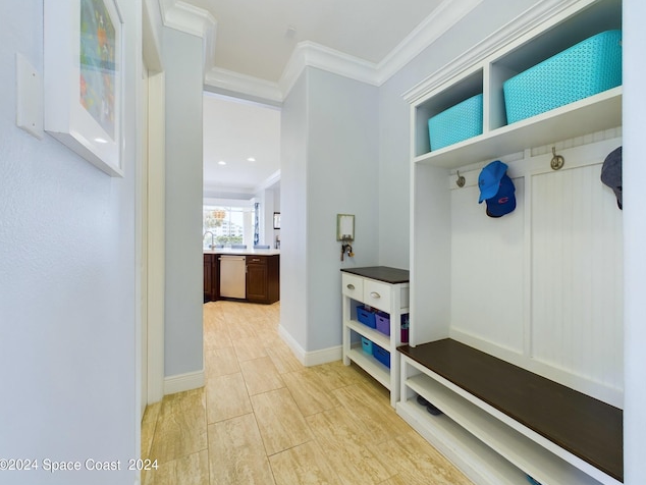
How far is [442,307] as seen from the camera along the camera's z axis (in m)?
1.75

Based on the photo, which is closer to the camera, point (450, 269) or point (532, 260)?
point (532, 260)

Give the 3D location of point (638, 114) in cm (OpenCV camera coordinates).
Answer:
(76, -31, 66)

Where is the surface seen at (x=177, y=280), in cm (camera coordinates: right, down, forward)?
(-102, 27, 189)

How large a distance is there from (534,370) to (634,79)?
1303 mm

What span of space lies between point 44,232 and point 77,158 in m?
0.23

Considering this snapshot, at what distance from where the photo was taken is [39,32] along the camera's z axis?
0.49 m

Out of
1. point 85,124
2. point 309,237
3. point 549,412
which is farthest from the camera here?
point 309,237

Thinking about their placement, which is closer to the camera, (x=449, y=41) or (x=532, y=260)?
(x=532, y=260)

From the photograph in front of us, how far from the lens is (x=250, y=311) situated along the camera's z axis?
155 inches

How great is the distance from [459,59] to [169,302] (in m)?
2.23

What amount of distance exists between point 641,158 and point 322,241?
1869 mm

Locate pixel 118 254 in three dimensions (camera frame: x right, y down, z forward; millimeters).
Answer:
(-732, 42, 967)

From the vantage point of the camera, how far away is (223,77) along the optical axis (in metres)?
2.60

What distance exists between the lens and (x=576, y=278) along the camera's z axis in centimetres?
122

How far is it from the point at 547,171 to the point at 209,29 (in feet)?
7.86

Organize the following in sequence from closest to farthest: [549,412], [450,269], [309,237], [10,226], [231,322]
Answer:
1. [10,226]
2. [549,412]
3. [450,269]
4. [309,237]
5. [231,322]

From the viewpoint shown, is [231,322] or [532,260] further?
[231,322]

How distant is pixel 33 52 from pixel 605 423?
192 cm

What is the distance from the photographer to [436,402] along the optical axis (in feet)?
4.74

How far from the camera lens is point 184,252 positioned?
1911 mm

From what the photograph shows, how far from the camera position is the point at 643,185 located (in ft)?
2.12

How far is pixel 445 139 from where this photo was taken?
1533 mm
